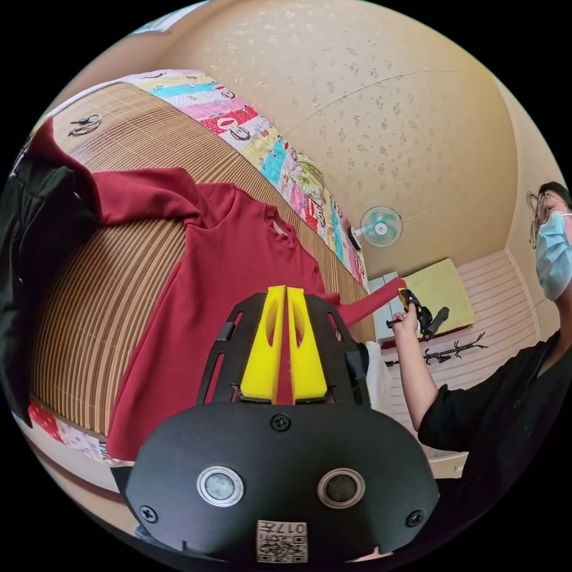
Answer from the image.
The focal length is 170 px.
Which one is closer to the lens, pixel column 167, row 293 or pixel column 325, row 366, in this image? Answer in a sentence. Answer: Between pixel column 167, row 293 and pixel column 325, row 366, the one that comes first in depth is pixel column 325, row 366.
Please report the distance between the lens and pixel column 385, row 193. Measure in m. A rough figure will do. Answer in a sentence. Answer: The photo places pixel column 385, row 193 at a depth of 1.22 metres.
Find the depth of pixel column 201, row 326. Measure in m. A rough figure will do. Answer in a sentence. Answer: In this image, the depth of pixel column 201, row 326 is roughly 0.25 metres.
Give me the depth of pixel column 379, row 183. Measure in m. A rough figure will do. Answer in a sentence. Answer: The photo places pixel column 379, row 183 at a depth of 1.15 metres.
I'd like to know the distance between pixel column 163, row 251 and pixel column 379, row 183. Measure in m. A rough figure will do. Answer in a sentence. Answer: The vector from pixel column 163, row 251 to pixel column 379, row 183 has a length of 1.60 metres.
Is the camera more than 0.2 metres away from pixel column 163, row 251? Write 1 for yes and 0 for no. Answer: 1
